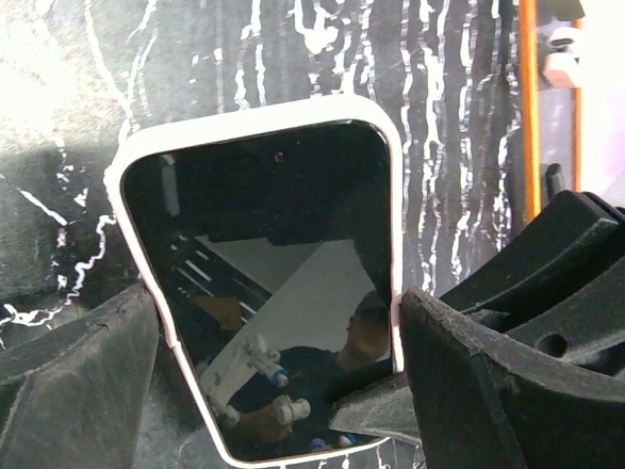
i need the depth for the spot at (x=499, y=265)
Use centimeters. 18.2 centimeters
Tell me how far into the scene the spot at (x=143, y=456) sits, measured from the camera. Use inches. 7.2 inches
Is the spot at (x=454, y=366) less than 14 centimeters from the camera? yes
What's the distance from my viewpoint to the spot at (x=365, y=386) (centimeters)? 16.9 centimeters
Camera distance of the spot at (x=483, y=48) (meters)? 0.395 meters
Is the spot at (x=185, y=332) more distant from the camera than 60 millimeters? yes
